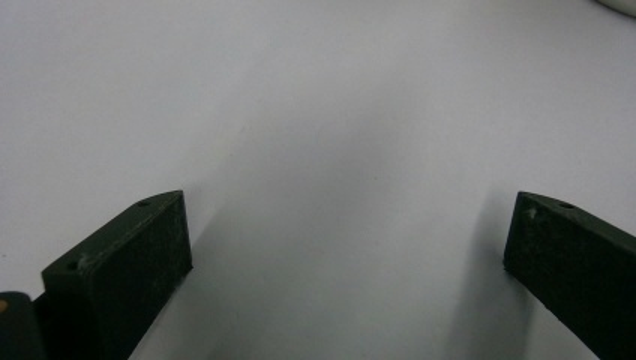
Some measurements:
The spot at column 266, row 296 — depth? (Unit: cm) 9.3
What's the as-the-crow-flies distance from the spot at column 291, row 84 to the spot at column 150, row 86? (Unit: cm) 5.3
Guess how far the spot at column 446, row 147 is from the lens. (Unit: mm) 112
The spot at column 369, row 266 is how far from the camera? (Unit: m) 0.096
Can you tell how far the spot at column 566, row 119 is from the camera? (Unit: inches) 4.6
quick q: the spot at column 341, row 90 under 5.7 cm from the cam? Nope
